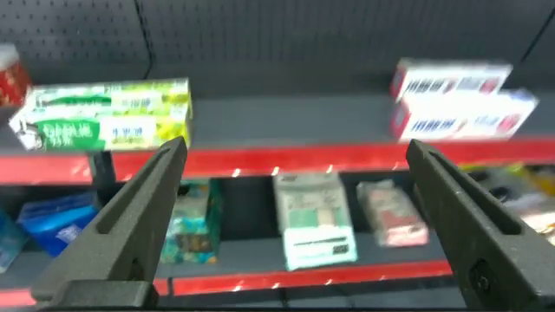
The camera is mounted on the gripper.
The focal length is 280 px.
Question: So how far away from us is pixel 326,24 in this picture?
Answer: 60.8 cm

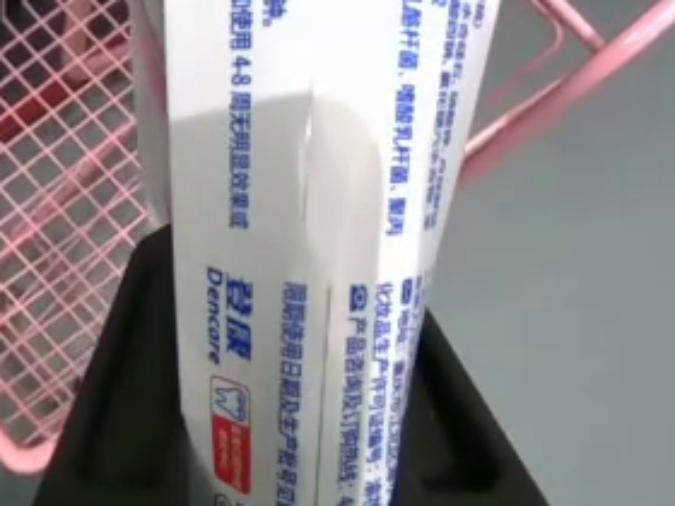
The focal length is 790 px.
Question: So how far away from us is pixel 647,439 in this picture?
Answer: 141.9 cm

